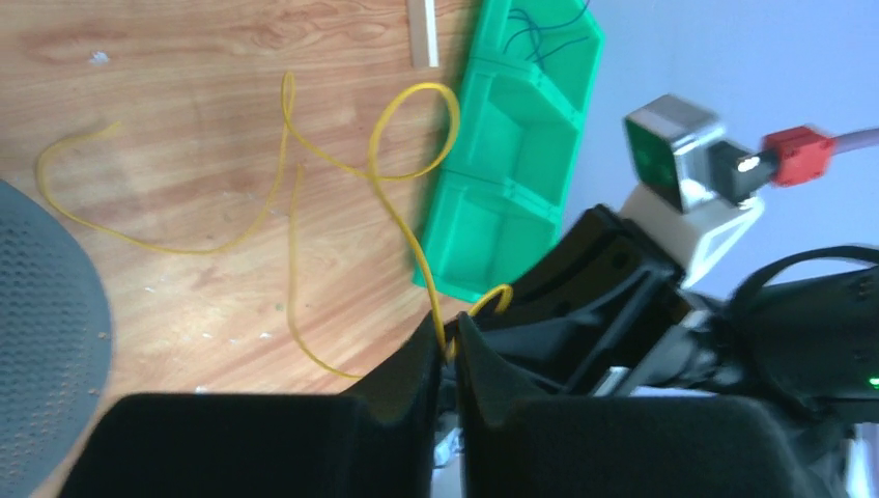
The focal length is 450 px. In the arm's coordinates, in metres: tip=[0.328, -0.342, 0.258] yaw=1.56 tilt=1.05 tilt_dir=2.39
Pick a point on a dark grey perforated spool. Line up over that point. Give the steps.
Dark grey perforated spool: pixel (56, 348)
Spot straight below the gripper: (177, 235)
Gap right in the picture ≈ -0.079 m
Gap up in the picture ≈ -0.041 m
Picture right, in the arm's axes = (cos(yaw), sin(yaw)) = (cos(1.56), sin(1.56)) = (0.011, 1.000)
Picture up, in the arm's axes = (-sin(yaw), cos(yaw)) = (-1.000, 0.011)
Move = gap right × picture right + gap up × picture up = -0.079 × (0.011, 1.000) + (-0.041) × (-1.000, 0.011) = (0.040, -0.079) m
Target = tip + move = (0.328, -0.342) + (0.040, -0.079) = (0.368, -0.421) m
Distance to move = √(0.040² + (-0.079)²) = 0.089 m
Lined up before moving (within 0.02 m)? 0.089 ≥ 0.02, so no
